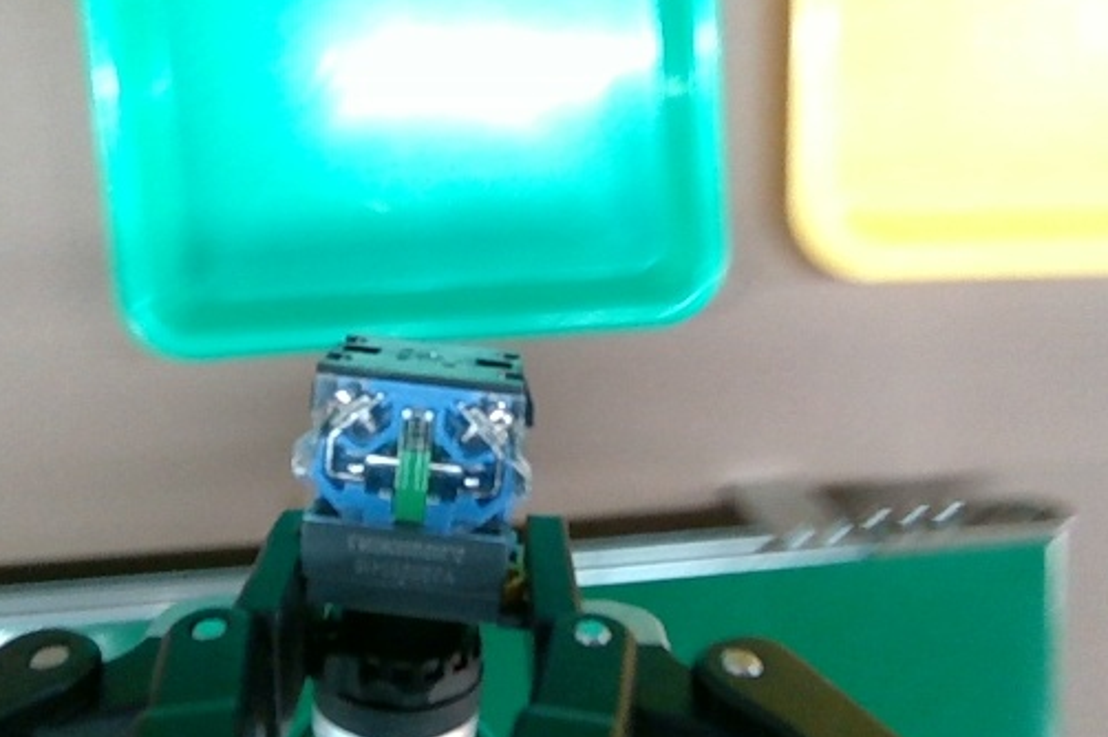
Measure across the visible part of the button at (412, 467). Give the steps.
True size ≈ 1.8 cm
Edge pixels: (407, 523), (418, 409)
Apparent size = √((418 − 407)² + (523 − 409)²) = 115 px
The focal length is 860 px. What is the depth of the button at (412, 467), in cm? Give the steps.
Distance = focal length × true size / apparent size = 860 × 1.8 / 115 = 13.5 cm
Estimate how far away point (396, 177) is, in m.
0.37
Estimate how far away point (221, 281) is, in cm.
37.4
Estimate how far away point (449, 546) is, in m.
0.14
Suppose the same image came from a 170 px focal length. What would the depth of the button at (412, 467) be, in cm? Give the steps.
Distance = focal length × true size / apparent size = 170 × 1.8 / 115 = 2.7 cm
